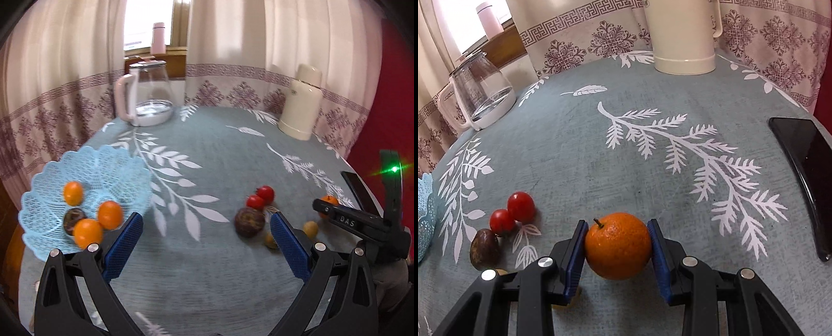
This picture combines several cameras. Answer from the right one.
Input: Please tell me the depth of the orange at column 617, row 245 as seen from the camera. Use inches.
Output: 3.6 in
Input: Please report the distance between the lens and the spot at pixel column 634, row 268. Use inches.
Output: 3.6 in
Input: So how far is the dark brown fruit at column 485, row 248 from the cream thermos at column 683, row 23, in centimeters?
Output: 39.9 cm
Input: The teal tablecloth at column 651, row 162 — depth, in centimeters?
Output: 18.1 cm
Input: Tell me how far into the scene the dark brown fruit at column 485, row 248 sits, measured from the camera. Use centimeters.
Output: 13.0 cm
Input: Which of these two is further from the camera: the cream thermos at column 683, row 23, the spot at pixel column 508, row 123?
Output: the spot at pixel column 508, row 123
